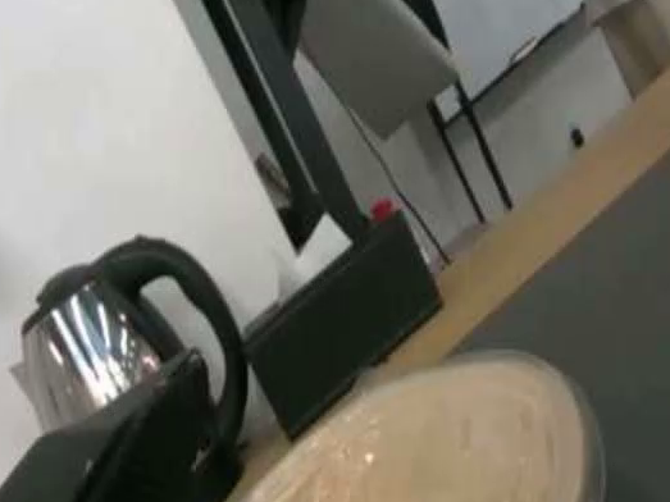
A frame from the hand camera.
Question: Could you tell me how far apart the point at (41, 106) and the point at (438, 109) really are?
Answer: 224.9 cm

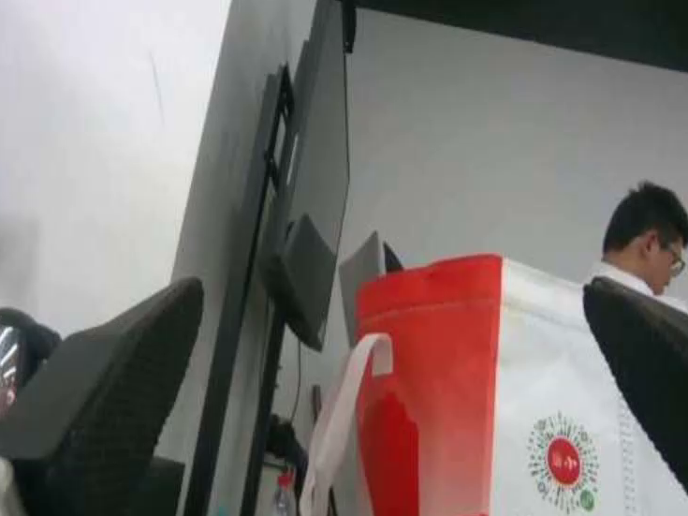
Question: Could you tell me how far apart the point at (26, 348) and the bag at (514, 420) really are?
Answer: 86.5 cm

